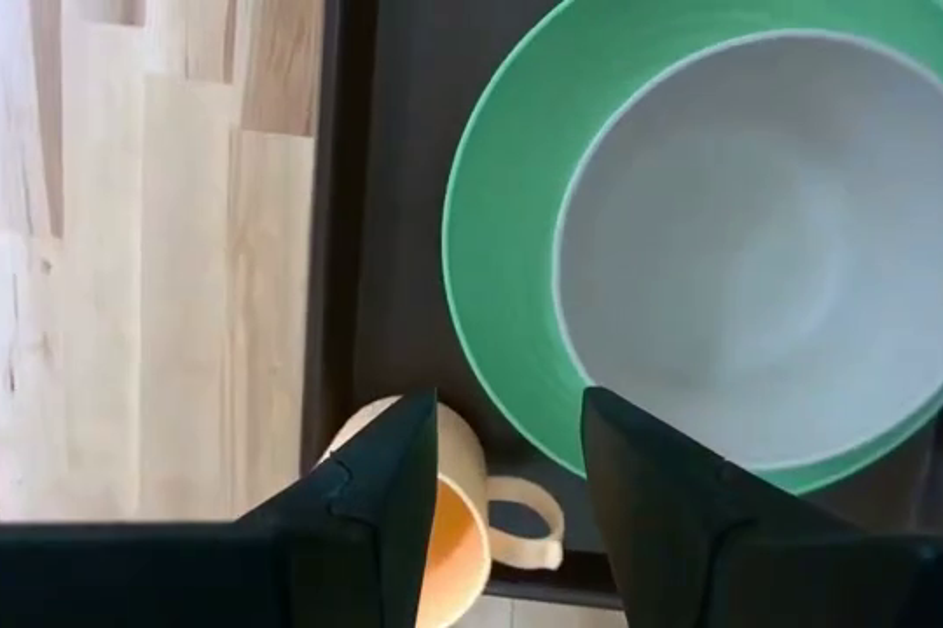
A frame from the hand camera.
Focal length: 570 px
### distance camera the white bowl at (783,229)
I need it in centimetres. Format: JSON
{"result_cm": 27.2}

### Q: in the gripper frame, how should the end effector translate to align with the white bowl (centimetres)? Format: JSON Use signs: + is right and up.
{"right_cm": 14.2, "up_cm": 0.3}

### How much reach is still needed along the approach axis to get level with the cup at (468,543) (centimetres)? Format: JSON
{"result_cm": 9.7}

